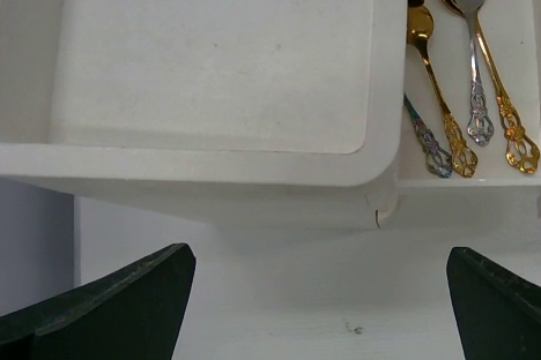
Query: Sweeping upward from the bottom border of the picture, would the gold spoon near (419,16) be reached before the ornate iridescent handle near (437,156)?
Result: No.
Query: If the picture stays fixed, which way must the frame move to put the ornate iridescent handle near (437,156) in the centre, left or right?
Result: Right.
Query: In the camera's view, which way, right or left, should the ornate iridescent handle near (437,156) be pushed to move it away from the gripper?
Result: Right.
